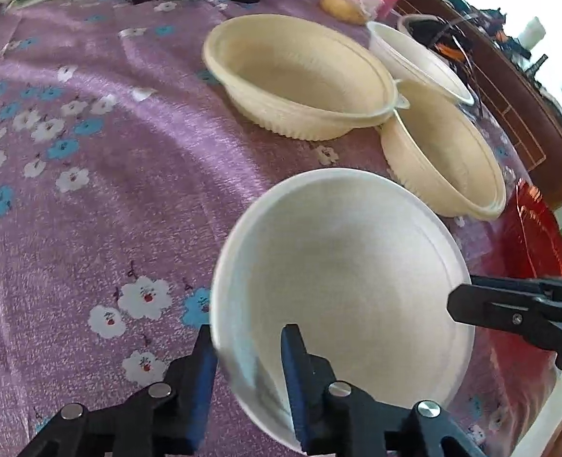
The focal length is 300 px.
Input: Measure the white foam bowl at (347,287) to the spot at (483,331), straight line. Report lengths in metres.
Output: ~0.152 m
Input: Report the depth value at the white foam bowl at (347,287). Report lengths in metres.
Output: ~0.155 m
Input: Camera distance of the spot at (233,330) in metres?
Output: ~0.105 m
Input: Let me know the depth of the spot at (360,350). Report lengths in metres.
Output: ~0.143 m
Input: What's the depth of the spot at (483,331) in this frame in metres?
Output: ~0.195 m
